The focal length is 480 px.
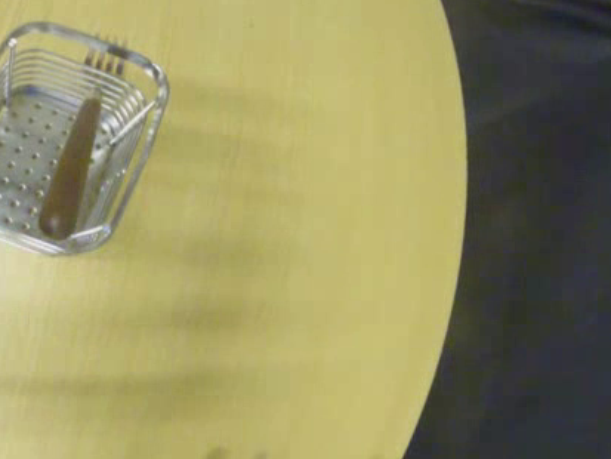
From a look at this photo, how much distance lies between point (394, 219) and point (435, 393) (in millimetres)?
191

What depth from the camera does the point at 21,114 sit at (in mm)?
258

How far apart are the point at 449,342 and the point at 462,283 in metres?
0.066

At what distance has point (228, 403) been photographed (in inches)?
12.56

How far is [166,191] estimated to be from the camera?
309 mm

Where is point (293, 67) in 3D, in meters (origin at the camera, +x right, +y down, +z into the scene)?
(0.004, -0.152, 0.391)

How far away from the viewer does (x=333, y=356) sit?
0.379 metres

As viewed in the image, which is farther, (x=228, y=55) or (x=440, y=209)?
(x=440, y=209)

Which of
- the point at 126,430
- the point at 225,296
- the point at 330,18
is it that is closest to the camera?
the point at 126,430

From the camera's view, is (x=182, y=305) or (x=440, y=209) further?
(x=440, y=209)

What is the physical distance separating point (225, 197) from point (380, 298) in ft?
0.558

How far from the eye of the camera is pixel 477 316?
0.466 metres

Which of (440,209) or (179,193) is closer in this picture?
(179,193)

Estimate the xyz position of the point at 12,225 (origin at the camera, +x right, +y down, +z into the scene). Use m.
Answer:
(-0.166, -0.006, 0.243)

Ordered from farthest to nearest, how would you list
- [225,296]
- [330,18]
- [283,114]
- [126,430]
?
[330,18], [283,114], [225,296], [126,430]

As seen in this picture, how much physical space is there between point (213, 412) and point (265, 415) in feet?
0.147

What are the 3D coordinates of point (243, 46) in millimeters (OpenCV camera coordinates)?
(-33, -165, 366)

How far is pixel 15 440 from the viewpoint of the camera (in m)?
0.227

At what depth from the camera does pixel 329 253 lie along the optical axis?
384mm

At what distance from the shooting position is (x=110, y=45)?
0.714ft

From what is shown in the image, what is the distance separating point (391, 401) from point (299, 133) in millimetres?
271

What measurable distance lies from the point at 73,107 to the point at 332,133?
208 millimetres

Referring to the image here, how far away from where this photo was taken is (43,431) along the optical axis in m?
0.239
